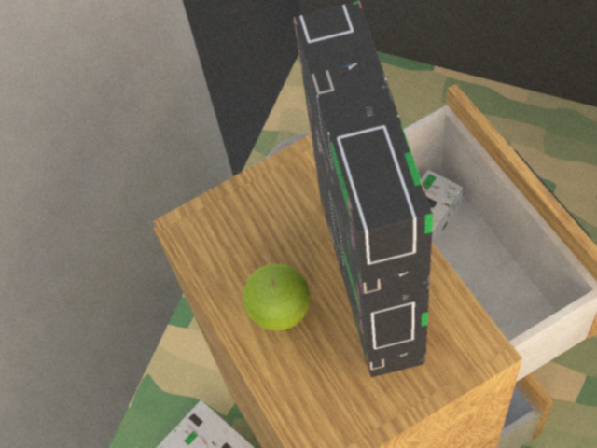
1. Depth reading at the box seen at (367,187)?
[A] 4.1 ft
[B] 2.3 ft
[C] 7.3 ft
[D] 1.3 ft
B
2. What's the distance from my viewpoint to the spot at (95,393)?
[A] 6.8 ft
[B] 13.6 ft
A
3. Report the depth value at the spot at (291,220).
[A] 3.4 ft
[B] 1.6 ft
A
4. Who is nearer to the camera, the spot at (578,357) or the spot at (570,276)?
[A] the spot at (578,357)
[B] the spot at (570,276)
B
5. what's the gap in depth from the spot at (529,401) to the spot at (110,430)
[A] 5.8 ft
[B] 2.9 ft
B
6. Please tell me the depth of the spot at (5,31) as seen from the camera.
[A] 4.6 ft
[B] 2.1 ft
A
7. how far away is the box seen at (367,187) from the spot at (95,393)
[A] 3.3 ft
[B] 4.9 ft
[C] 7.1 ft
B
